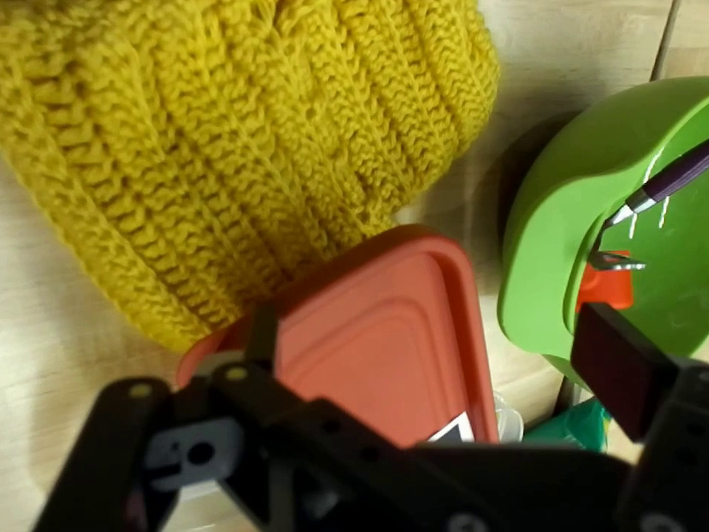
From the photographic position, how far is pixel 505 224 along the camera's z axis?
1.134 feet

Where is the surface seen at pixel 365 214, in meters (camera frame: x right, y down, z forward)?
(0.005, -0.023, 0.246)

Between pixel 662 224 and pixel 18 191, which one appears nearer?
pixel 18 191

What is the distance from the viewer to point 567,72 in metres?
0.325

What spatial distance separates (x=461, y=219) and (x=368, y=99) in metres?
0.113

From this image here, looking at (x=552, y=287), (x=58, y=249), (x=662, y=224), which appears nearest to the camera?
(x=58, y=249)

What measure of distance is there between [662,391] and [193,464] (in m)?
0.105

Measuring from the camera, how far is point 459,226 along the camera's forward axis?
12.71 inches

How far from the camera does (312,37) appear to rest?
0.200 m

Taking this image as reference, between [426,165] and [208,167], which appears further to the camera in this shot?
[426,165]

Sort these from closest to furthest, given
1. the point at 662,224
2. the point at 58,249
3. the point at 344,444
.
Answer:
the point at 344,444, the point at 58,249, the point at 662,224

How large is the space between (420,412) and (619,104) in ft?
0.603

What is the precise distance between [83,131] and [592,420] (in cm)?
44.6

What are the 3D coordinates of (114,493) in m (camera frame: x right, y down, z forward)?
(-0.036, 0.034, 0.081)

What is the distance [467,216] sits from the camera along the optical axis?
0.324 m

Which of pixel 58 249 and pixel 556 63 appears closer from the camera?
pixel 58 249

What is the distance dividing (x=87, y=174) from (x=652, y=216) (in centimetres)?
35.3

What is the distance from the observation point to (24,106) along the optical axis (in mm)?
143

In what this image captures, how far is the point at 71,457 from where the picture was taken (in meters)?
0.088

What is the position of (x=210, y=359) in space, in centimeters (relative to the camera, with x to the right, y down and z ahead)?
(-3.6, 2.3, 13.3)

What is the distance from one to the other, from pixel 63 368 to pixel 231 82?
5.37 inches

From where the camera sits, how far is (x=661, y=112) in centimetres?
25.5

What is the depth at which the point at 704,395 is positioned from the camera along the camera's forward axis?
0.366ft
